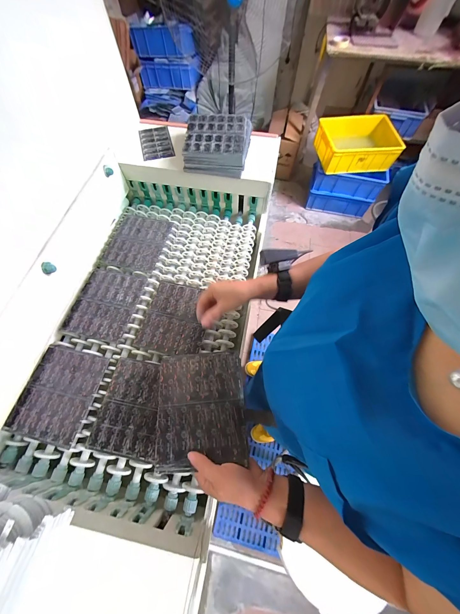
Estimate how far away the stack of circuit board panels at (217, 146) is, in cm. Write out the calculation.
Opposite edges: (183, 146), (249, 146)
Real span ≈ 18.0 cm
Span in pixels = 249 - 183 = 66 px
Focal length ≈ 230 px
Distance from the camera = focal length * real span / span in pixels = 230 * 18.0 / 66 = 62.7 cm
